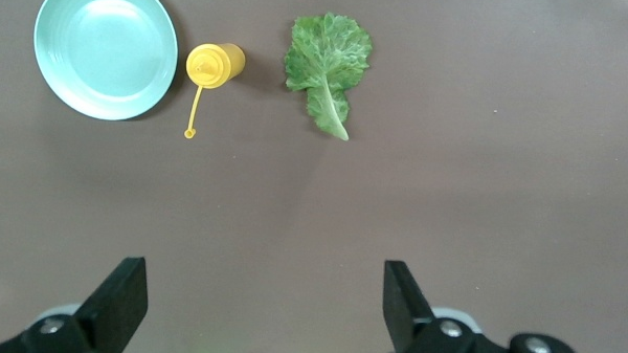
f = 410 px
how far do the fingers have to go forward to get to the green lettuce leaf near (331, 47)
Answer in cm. Around 40.0 cm.
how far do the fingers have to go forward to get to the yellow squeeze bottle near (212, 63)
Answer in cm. Around 27.0 cm.
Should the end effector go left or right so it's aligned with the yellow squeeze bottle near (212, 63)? Left.
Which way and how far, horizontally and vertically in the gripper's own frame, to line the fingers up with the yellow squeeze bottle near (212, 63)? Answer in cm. 7.2 cm left, then 9.0 cm up.
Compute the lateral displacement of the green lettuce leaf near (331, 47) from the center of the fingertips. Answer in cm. 6.3 cm right.
